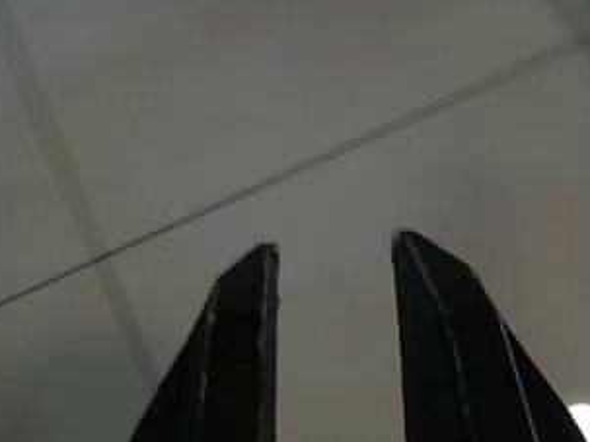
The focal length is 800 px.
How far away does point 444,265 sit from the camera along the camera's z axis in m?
0.102

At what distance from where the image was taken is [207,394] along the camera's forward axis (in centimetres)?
8.2

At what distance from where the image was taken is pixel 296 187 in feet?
2.463

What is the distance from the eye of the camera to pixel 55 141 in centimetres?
78.1

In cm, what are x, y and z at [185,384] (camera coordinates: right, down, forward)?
(-1.1, 1.7, 8.5)

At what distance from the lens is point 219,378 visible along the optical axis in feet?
0.275

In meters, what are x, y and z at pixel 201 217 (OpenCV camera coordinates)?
(-0.086, -0.006, 0.740)

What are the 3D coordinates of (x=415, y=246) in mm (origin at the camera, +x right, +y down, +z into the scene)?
(16, 3, 109)

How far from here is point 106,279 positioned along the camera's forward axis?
728 millimetres

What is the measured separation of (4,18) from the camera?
0.811 meters

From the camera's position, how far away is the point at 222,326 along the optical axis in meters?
0.091

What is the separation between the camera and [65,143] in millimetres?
779
